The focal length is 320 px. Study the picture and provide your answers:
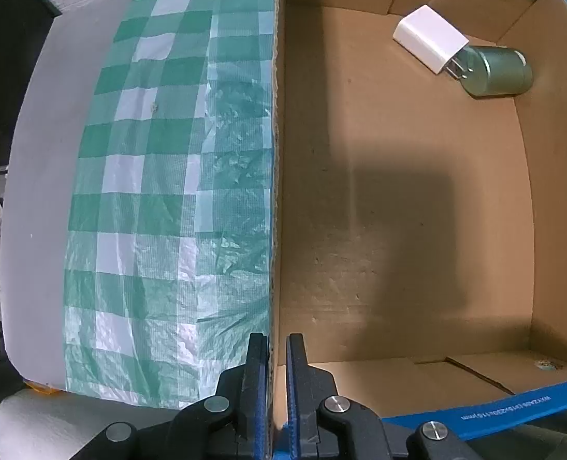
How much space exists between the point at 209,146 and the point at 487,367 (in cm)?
24.6

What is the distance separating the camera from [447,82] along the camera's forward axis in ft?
0.736

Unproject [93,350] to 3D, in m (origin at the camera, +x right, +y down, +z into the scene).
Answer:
(-0.144, 0.088, 0.197)

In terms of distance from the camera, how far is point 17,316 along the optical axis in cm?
19.8

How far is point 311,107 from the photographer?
219 millimetres

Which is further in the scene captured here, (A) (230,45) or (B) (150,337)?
(A) (230,45)

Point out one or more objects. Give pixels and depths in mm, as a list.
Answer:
- white charger (430, 38): 201 mm
- checked cloth (150, 201): 211 mm
- green tin (496, 70): 189 mm

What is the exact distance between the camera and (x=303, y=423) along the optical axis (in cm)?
6.9

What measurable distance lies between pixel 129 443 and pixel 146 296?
0.518 feet

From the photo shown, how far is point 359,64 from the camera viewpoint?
0.224 m

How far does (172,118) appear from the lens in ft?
0.718

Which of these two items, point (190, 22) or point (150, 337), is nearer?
point (150, 337)

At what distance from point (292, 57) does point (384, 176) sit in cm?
11.7

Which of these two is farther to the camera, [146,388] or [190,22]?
[190,22]

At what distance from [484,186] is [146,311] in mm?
272

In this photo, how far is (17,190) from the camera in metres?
0.211

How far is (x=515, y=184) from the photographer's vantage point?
0.215 meters

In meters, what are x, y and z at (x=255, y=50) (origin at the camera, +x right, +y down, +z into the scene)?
(-0.021, -0.145, 0.226)
